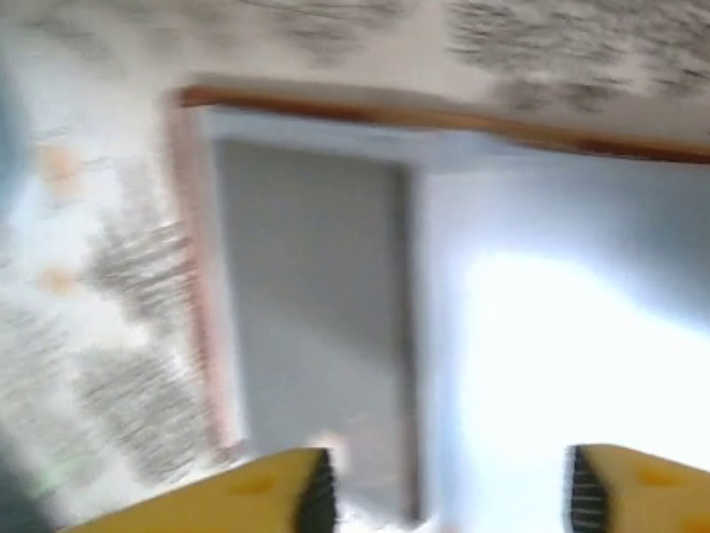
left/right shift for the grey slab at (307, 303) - Left: 3.1 centimetres.
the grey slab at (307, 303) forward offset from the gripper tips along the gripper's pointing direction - 6.1 centimetres.
